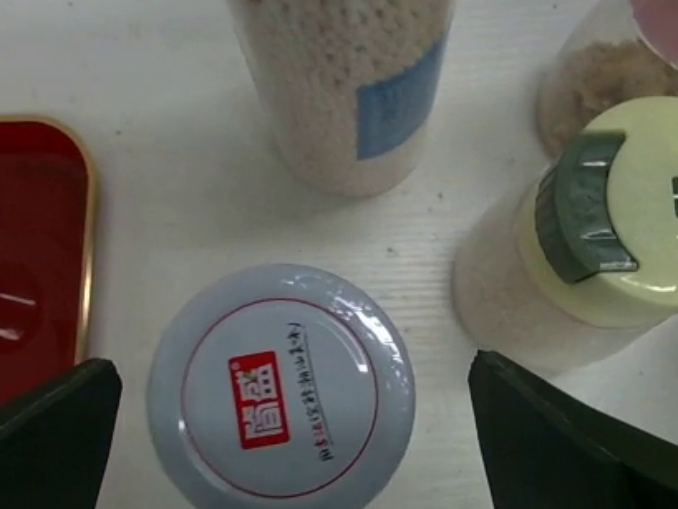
Q1. What depth does the camera see point [70, 324] at?
[A] 0.92 m
[B] 0.48 m
[C] 0.24 m
[D] 0.13 m
A1. [C]

Q2. Point [237, 183] to point [284, 269], how far?
[A] 0.07 m
[B] 0.11 m
A2. [B]

Q3. What's the z-distance of point [460, 350] from the camera?
[A] 0.12 m
[B] 0.24 m
A3. [B]

Q4. the depth at point [382, 405]?
[A] 0.14 m
[B] 0.10 m
A4. [A]

Q5. Report the depth value at point [284, 269].
[A] 0.88 m
[B] 0.49 m
[C] 0.15 m
[D] 0.27 m
A5. [C]

Q6. depth from camera for point [237, 183]
[A] 0.13 m
[B] 0.26 m
A6. [B]

Q7. Is the distance from the camera to point [634, 214] greater than the distance to point [597, 350]?
[A] No
[B] Yes
A7. [A]

